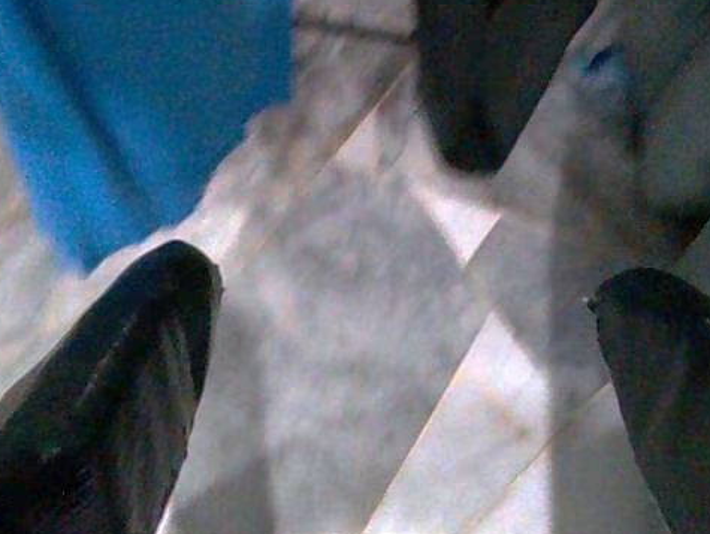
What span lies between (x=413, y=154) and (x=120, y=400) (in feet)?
2.846

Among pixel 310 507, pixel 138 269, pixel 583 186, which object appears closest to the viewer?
pixel 138 269

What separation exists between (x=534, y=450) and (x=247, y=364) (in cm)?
37.2

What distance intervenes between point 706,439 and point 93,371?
0.072m

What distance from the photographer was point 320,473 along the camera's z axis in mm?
719

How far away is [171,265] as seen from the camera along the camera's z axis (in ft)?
0.291

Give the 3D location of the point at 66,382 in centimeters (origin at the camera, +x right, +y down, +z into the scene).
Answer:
(-3.0, 1.2, 6.5)

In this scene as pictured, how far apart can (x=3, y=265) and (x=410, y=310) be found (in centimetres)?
54.1

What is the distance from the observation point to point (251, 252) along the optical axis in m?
0.828

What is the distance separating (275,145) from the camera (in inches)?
35.60

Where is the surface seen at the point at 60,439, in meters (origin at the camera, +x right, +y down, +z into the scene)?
(-0.029, 0.017, 0.059)

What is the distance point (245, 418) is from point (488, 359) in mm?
315

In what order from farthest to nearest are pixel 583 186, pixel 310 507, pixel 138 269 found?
pixel 583 186
pixel 310 507
pixel 138 269

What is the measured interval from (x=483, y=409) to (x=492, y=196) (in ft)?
1.006

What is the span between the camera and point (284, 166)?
0.889 meters

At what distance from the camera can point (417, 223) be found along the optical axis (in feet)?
2.820

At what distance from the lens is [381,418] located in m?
0.750

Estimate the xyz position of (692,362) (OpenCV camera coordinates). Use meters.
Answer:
(0.042, 0.012, 0.076)

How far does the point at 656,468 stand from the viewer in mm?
84

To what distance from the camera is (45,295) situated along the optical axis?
2.591 feet

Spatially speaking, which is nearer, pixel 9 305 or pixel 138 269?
pixel 138 269

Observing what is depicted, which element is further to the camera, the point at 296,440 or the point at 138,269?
the point at 296,440

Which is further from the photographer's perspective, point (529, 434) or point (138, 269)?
point (529, 434)
